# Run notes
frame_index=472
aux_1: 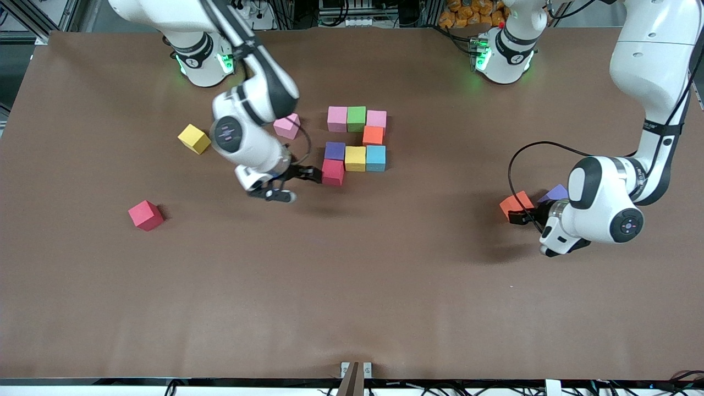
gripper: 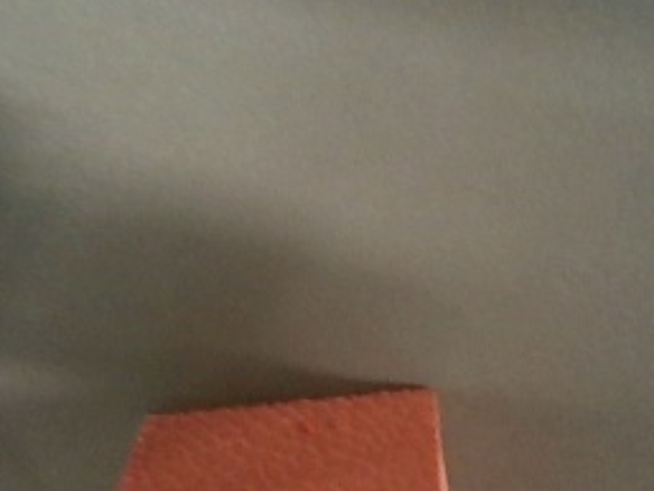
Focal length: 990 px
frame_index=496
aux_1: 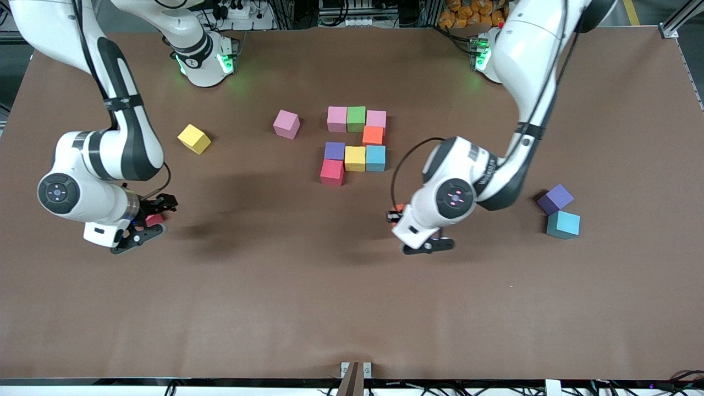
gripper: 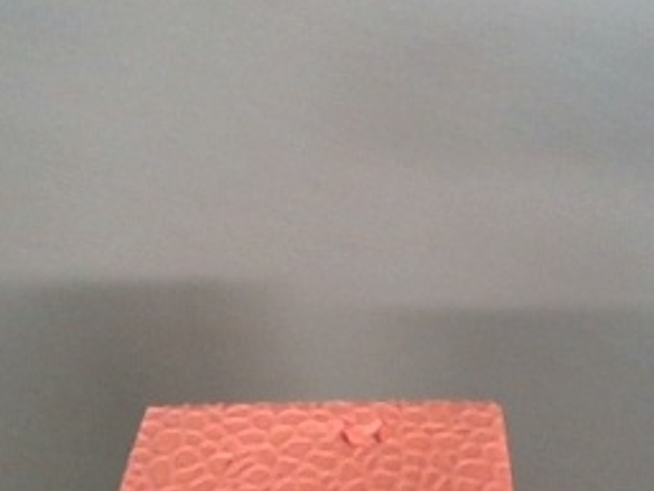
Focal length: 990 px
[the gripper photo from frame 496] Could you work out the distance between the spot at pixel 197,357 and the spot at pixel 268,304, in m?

roughly 0.024 m

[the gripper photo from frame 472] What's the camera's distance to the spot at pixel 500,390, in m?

roughly 0.192 m

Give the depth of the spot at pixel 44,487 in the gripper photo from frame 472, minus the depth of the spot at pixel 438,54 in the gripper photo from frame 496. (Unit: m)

-0.033 m

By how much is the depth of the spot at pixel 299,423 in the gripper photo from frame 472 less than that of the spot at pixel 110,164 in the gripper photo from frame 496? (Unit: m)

0.057 m

